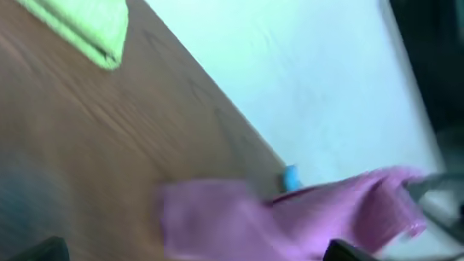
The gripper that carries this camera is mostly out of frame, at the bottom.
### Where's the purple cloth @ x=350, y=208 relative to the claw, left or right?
right

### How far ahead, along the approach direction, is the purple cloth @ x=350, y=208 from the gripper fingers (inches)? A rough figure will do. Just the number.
4

